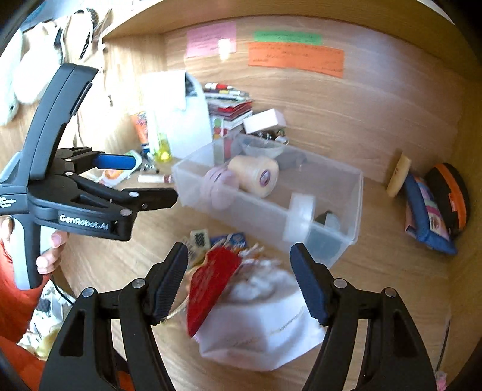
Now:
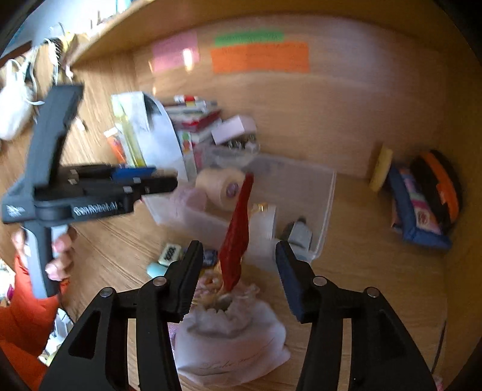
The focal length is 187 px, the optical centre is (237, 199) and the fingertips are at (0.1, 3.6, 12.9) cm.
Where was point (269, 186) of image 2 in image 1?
[298, 178]
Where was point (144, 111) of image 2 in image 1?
[183, 90]
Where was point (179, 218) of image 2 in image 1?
[211, 199]
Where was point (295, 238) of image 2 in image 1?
[329, 227]
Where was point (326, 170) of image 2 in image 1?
[353, 170]
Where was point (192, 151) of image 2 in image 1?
[223, 138]
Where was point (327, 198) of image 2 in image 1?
[355, 194]
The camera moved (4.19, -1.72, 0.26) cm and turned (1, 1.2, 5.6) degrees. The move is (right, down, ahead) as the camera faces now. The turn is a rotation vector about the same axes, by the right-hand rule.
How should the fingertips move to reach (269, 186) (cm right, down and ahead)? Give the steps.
Match in image 1: (298, 178)
Lens distortion: too large to triangulate
Estimated depth ~ 33.6 cm
Right of the camera = (x - centre x) * depth / focal length = (269 - 237) * 33.6 / 187 = 5.7 cm
Down from the camera = (y - centre y) * depth / focal length = (186 - 199) * 33.6 / 187 = -2.3 cm
From the fingertips = (right, down, depth) - fingertips = (5.7, -2.3, 33.6) - (0.1, 3.6, 12.9) = (5.6, -5.9, 20.7) cm
Between the fingers? no
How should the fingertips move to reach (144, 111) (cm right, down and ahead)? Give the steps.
Match in image 1: (183, 90)
Lens distortion: too large to triangulate
Estimated depth ~ 24.9 cm
Right of the camera ~ -15.0 cm
Down from the camera ~ -14.3 cm
From the fingertips = (right, down, depth) - fingertips = (-15.0, -14.3, 24.9) - (0.1, 3.6, 12.9) = (-15.1, -17.9, 12.0) cm
Between the fingers? no
